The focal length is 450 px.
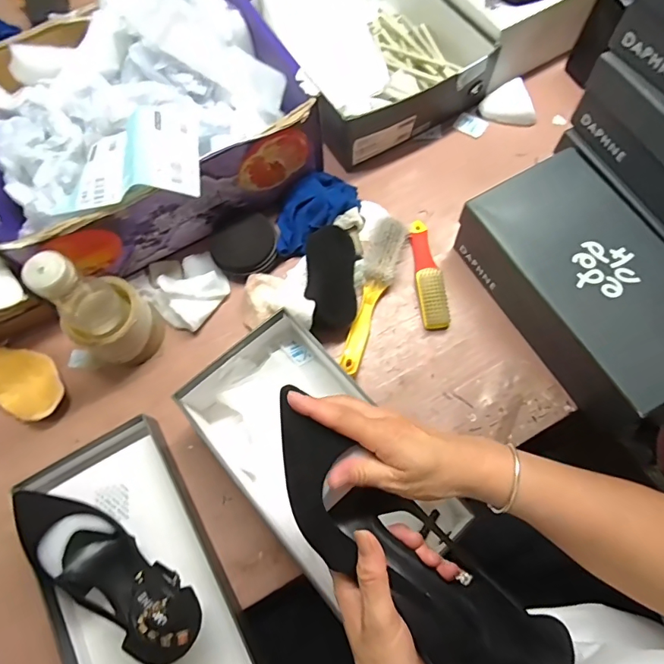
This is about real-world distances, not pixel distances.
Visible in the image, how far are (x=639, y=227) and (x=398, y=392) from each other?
1.108 feet

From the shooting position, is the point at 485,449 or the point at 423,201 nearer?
the point at 485,449

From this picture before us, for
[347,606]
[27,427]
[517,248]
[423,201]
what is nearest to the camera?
[347,606]

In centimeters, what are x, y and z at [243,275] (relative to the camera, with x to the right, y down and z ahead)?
(-11.7, -7.5, 60.2)

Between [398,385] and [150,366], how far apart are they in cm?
32.0

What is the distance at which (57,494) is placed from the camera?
20.19 inches

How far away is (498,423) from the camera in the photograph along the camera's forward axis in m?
0.530

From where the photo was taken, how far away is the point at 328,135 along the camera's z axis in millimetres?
641

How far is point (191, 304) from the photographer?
1.905 ft

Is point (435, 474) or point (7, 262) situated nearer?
point (435, 474)

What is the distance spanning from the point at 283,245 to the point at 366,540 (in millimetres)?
408

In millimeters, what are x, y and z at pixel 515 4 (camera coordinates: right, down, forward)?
(248, -440, 607)

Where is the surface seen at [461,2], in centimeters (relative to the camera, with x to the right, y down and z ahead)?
(18.0, -45.8, 63.0)

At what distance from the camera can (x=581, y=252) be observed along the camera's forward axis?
506 mm

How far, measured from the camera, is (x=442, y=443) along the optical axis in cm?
34.7

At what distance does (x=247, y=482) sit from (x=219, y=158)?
378mm

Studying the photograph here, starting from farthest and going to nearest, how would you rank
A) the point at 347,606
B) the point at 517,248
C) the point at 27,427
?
1. the point at 27,427
2. the point at 517,248
3. the point at 347,606

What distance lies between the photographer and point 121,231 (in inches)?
21.43

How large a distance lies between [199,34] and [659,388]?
2.178 ft

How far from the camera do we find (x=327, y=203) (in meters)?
0.599

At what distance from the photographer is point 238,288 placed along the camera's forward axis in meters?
0.618

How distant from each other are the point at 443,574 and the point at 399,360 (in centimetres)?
27.4
